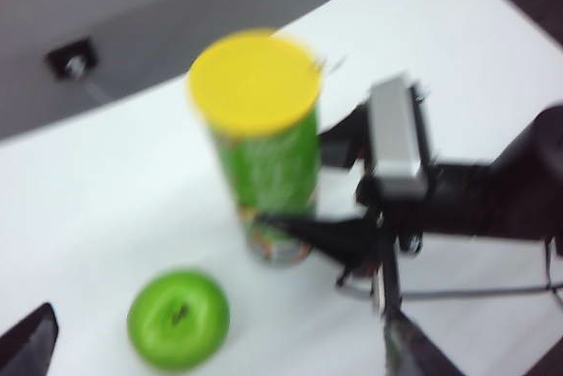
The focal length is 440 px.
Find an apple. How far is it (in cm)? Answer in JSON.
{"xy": [178, 317], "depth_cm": 33.2}
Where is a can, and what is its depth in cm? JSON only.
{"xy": [255, 80], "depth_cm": 22.5}
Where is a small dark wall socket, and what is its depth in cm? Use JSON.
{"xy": [70, 60], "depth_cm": 89.8}
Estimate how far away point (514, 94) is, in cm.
54.0
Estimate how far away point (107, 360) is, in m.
0.374
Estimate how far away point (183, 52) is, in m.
1.096
